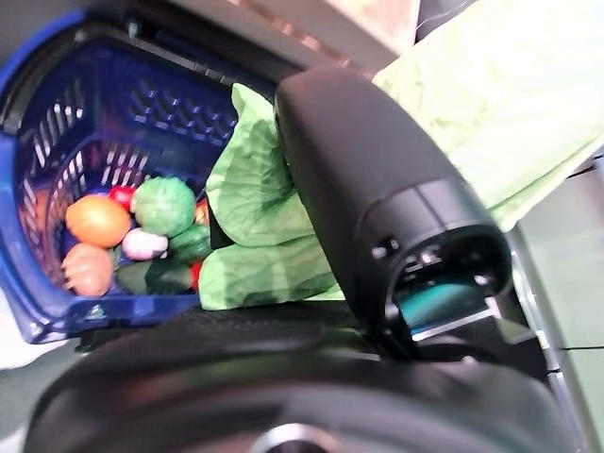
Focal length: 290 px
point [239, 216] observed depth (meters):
0.10
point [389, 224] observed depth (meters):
0.05
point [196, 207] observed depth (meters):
0.50
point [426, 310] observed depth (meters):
0.05
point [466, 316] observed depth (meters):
0.05
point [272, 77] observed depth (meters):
0.38
